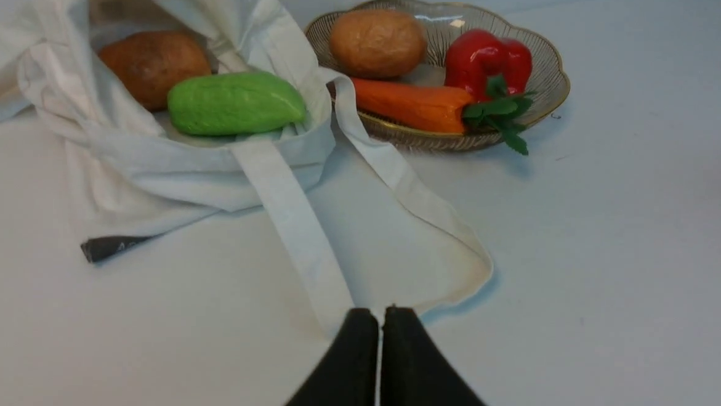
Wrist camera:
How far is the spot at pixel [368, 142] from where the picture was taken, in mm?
426
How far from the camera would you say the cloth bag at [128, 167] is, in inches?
13.5
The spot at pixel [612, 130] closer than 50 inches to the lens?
Yes.
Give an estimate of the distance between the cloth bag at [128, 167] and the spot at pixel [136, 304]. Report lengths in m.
0.083
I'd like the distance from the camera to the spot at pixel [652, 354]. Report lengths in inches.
13.0
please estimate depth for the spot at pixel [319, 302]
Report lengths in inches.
12.0
